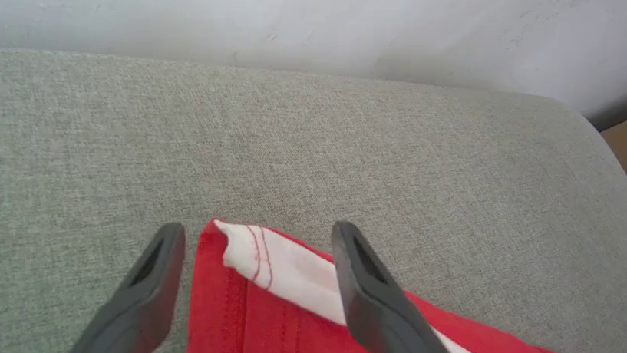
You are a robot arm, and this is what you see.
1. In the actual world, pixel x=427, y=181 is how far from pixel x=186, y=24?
Roughly 0.207 m.
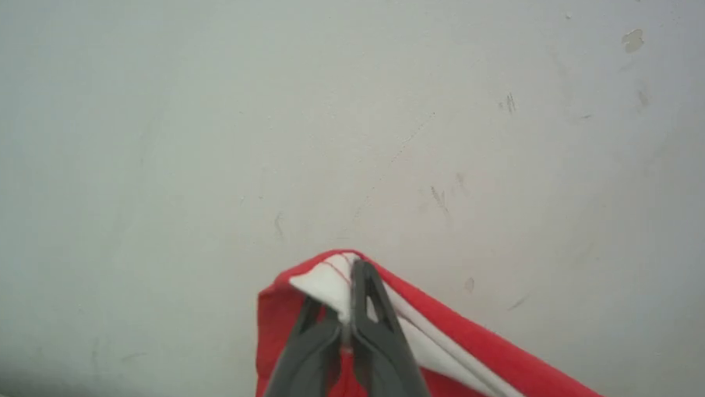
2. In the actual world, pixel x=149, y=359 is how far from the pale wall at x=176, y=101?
Roughly 0.293 m.
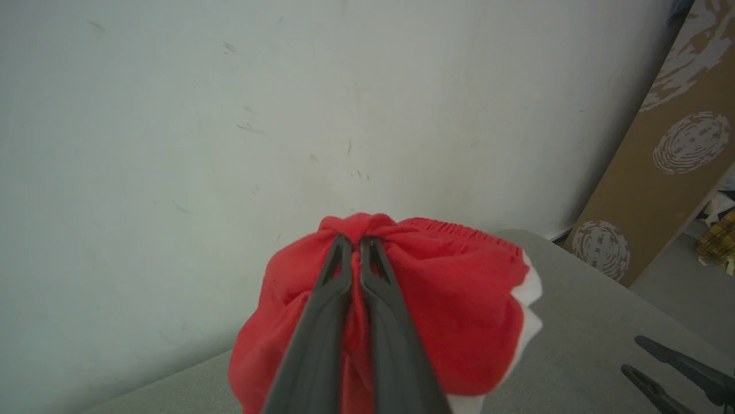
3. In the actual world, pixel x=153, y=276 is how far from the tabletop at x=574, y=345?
Roughly 0.665 m.
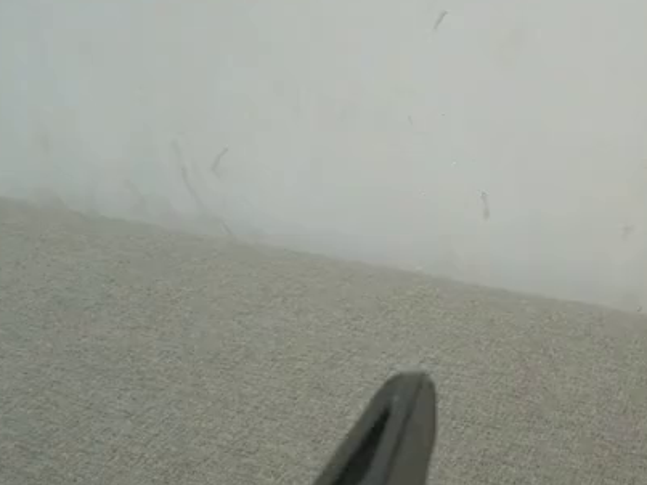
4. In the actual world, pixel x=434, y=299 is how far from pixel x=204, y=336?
Roughly 0.119 m.
